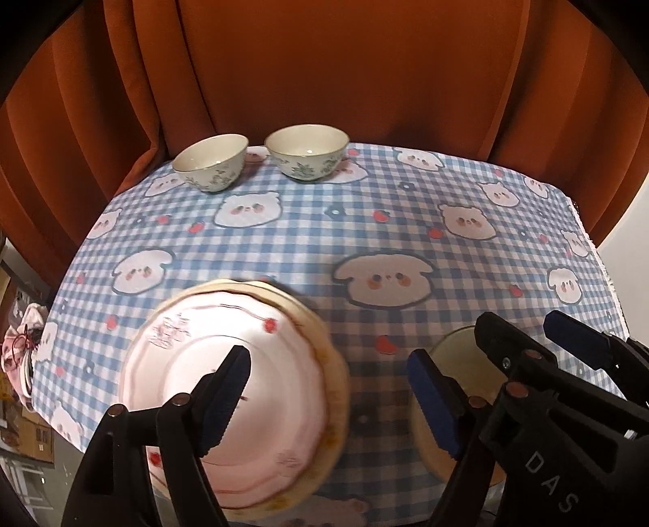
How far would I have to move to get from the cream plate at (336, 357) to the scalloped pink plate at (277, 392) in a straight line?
Around 5.5 cm.
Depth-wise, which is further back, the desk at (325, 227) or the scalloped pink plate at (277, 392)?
The desk.
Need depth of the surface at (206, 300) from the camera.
Around 20.0 cm.
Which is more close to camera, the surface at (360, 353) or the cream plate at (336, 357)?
The cream plate at (336, 357).
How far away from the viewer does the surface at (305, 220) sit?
Around 33.0 cm.
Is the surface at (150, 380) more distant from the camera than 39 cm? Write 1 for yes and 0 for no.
0
